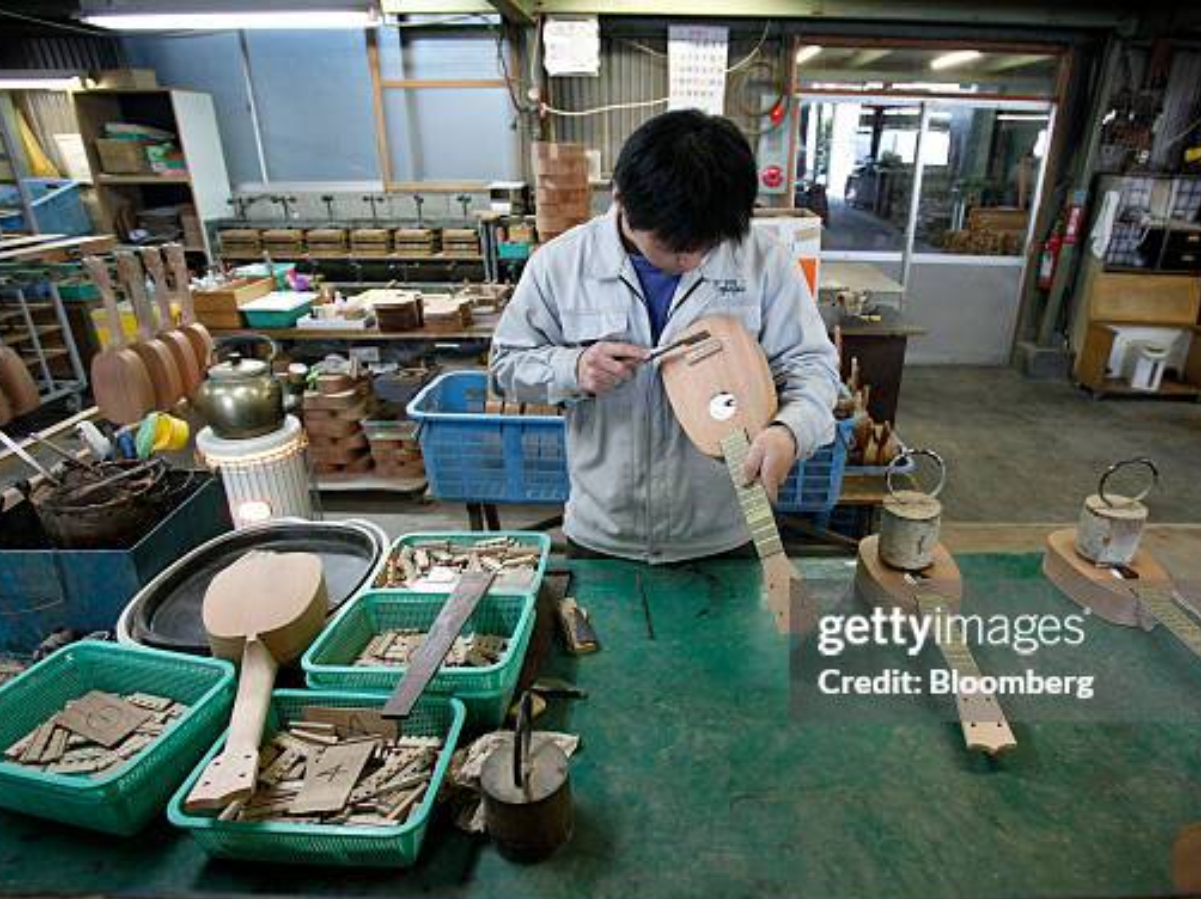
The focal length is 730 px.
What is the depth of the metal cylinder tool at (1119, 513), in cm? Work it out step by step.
Edge pixels: (1130, 457), (1098, 566)
Actual size across the view: about 22.8 cm
Size in the image = sqrt((1130 - 1098)^2 + (566 - 457)^2) = 114 px
Distance from the camera = focal length * actual size / size in the image = 730 * 22.8 / 114 = 146.0 cm
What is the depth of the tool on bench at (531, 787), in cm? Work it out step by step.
Edge pixels: (526, 690), (537, 861)
Actual size across the view: about 24.3 cm
Size in the image = sqrt((537 - 526)^2 + (861 - 690)^2) = 171 px
Distance from the camera = focal length * actual size / size in the image = 730 * 24.3 / 171 = 103.7 cm
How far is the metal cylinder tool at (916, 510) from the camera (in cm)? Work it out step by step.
Edge pixels: (921, 448), (903, 572)
Actual size across the view: about 25.4 cm
Size in the image = sqrt((921 - 903)^2 + (572 - 448)^2) = 125 px
Distance from the camera = focal length * actual size / size in the image = 730 * 25.4 / 125 = 148.3 cm
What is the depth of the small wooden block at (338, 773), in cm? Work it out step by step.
Edge pixels: (290, 812), (375, 741)
Actual size across the view: about 16.5 cm
Size in the image = sqrt((375 - 290)^2 + (812 - 741)^2) = 111 px
Distance from the camera = focal length * actual size / size in the image = 730 * 16.5 / 111 = 108.5 cm
